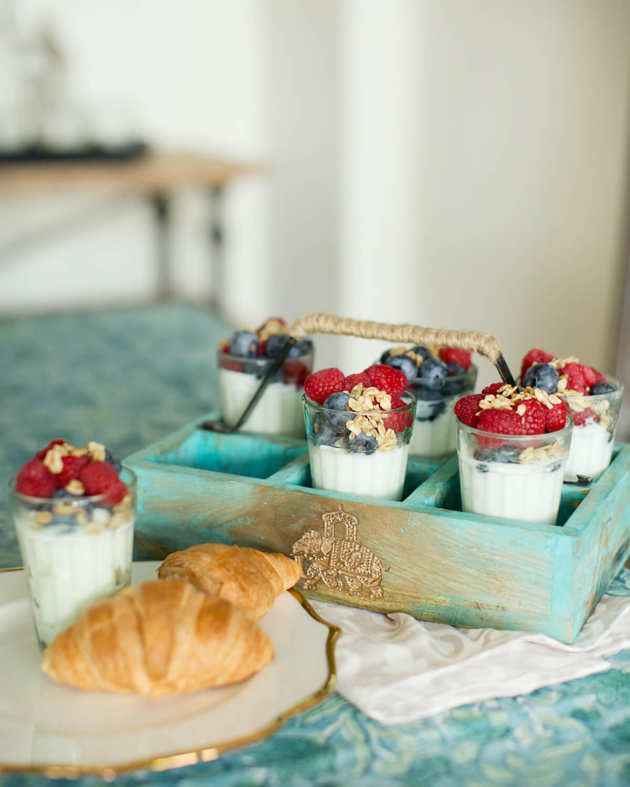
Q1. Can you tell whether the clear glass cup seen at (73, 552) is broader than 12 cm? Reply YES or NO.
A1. NO

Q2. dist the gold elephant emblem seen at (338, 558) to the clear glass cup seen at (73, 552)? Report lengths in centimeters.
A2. roughly 16.1 cm

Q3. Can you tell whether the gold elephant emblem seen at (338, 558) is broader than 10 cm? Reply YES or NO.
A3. NO

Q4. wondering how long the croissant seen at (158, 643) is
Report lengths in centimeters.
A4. roughly 10.8 cm

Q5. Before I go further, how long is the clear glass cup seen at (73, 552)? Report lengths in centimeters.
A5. roughly 10.2 cm

